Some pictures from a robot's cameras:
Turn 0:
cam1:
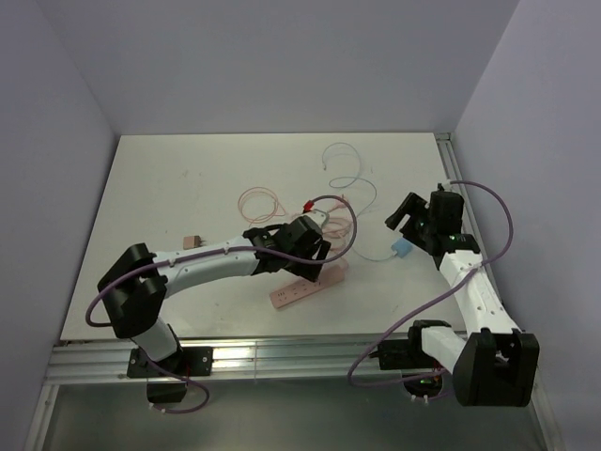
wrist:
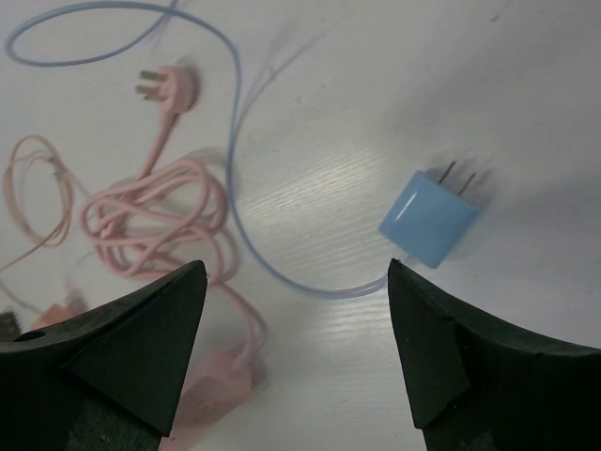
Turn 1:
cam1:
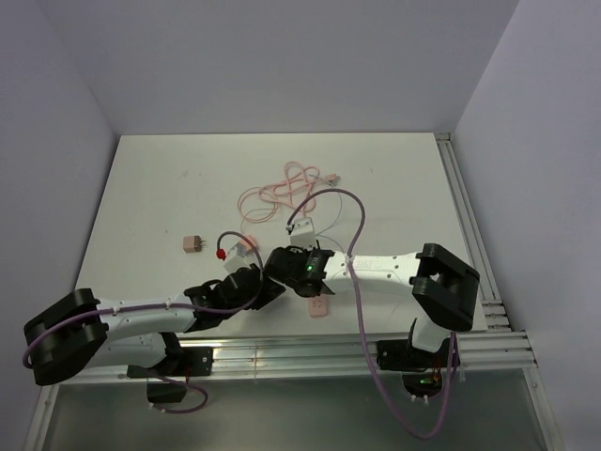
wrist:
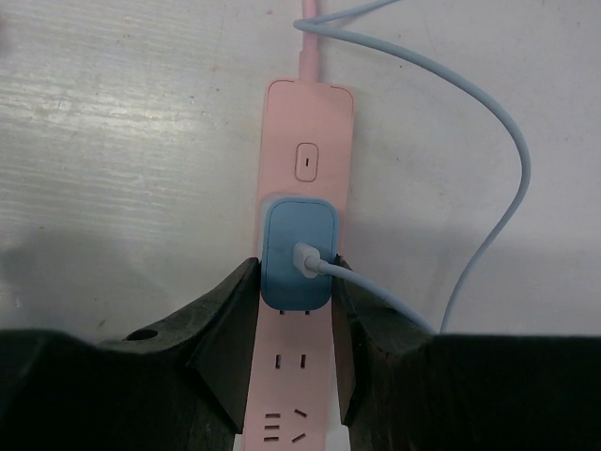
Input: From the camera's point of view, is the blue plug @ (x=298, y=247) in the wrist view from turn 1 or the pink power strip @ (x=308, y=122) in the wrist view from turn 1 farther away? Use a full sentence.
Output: Seen from the camera, of the pink power strip @ (x=308, y=122) in the wrist view from turn 1 and the blue plug @ (x=298, y=247) in the wrist view from turn 1 the further one is the pink power strip.
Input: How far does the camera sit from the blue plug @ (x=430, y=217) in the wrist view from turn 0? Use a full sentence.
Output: Looking through the camera, the blue plug @ (x=430, y=217) in the wrist view from turn 0 is about 20.7 centimetres away.
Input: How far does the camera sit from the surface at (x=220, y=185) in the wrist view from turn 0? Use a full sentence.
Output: From the lens, the surface at (x=220, y=185) in the wrist view from turn 0 is about 30.7 centimetres away.
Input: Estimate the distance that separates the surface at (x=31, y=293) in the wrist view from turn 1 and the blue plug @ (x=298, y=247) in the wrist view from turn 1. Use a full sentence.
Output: The direct distance between the surface at (x=31, y=293) in the wrist view from turn 1 and the blue plug @ (x=298, y=247) in the wrist view from turn 1 works out to 14.8 centimetres.
